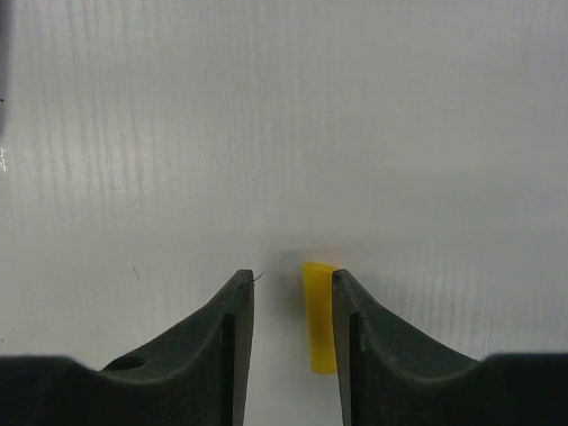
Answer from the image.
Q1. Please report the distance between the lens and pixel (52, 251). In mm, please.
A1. The camera is separated from pixel (52, 251) by 167 millimeters.

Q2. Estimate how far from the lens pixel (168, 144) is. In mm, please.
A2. The z-distance from the camera to pixel (168, 144) is 158 millimeters.

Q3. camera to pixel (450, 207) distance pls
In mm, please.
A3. The z-distance from the camera to pixel (450, 207) is 154 millimeters.

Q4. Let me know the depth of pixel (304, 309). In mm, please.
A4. Pixel (304, 309) appears at a camera distance of 164 millimeters.

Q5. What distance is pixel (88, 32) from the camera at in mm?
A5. In camera coordinates, pixel (88, 32) has a depth of 154 millimeters.

